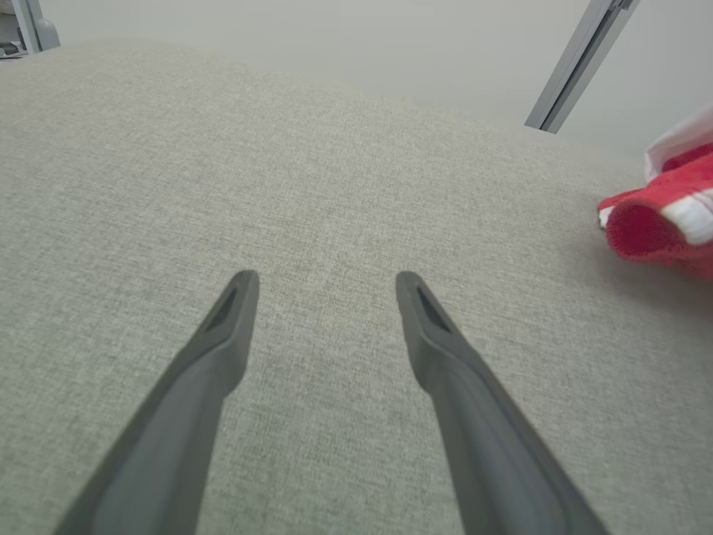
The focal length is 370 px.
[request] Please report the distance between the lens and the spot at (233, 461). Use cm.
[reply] I'd say 12.2 centimeters.
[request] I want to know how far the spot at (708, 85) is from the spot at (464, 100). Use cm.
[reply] Close to 38.2 centimeters.
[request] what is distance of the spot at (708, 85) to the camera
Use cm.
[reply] Close to 57.4 centimeters.
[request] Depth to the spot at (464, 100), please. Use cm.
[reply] It's about 64.4 centimeters away.
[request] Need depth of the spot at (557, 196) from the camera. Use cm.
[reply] About 26.5 centimeters from the camera.
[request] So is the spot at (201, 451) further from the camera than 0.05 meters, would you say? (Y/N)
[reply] Y
